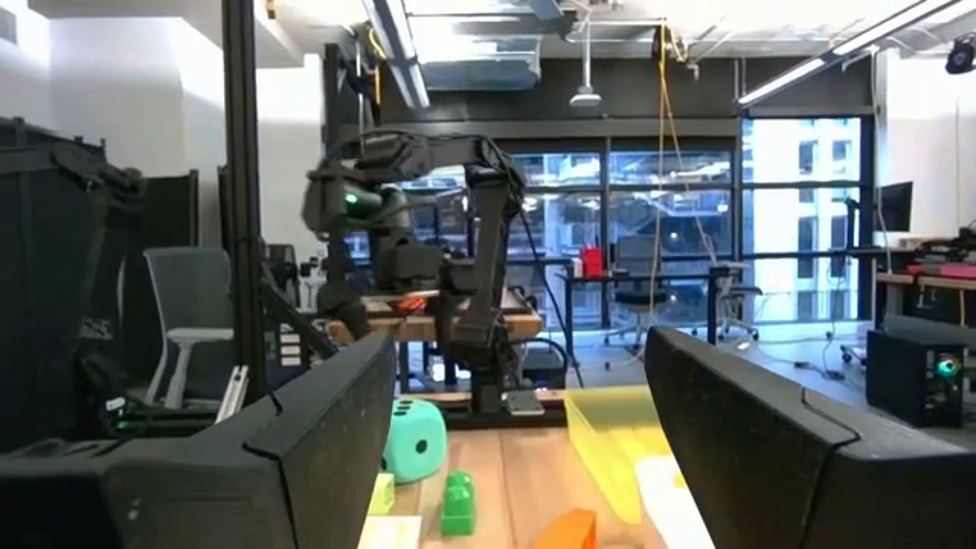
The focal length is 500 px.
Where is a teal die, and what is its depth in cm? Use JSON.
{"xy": [415, 452], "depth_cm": 58.8}
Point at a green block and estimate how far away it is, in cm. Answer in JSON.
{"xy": [459, 490], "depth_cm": 50.1}
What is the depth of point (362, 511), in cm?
8.5
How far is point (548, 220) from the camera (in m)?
4.265
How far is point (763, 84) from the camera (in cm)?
432.6
